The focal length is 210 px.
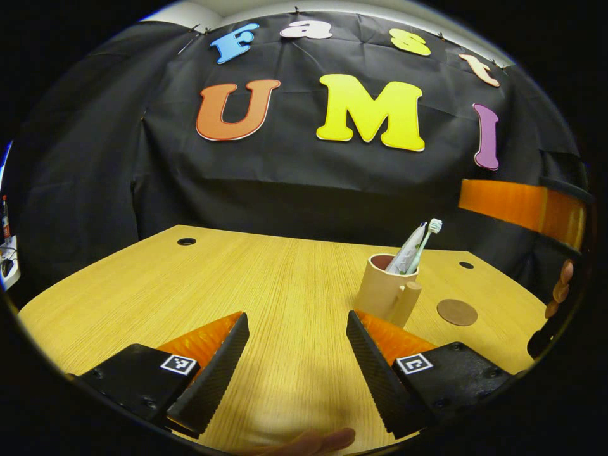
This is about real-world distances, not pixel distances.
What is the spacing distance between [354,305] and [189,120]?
29.39 inches

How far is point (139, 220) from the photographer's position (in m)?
0.553

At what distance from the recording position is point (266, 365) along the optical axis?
6.40 inches

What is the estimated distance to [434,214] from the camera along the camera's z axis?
0.546m

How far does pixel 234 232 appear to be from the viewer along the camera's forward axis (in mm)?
584

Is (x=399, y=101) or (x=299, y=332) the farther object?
(x=399, y=101)

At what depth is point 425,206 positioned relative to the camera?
540 mm

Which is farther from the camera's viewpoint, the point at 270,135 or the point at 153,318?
the point at 270,135

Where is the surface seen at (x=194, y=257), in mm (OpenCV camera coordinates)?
(-235, 70, 386)

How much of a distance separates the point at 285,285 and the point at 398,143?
52.6 centimetres

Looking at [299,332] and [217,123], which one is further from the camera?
[217,123]

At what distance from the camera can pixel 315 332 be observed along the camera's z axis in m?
0.223

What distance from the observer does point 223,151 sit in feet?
1.774

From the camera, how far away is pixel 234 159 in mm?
547

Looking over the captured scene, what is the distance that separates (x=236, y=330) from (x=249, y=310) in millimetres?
158

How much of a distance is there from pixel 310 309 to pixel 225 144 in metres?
0.557

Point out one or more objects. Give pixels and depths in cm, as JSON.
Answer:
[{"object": "toothbrush", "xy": [432, 228], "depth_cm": 22.4}, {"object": "wooden desktop", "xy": [253, 285], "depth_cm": 31.9}, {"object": "round brown coaster", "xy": [456, 313], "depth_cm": 24.5}, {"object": "toothpaste tube", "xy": [408, 253], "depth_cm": 23.6}, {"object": "beige cup", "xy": [382, 293], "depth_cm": 22.6}]

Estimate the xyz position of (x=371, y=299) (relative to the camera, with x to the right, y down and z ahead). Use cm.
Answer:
(8.8, 10.6, 23.8)
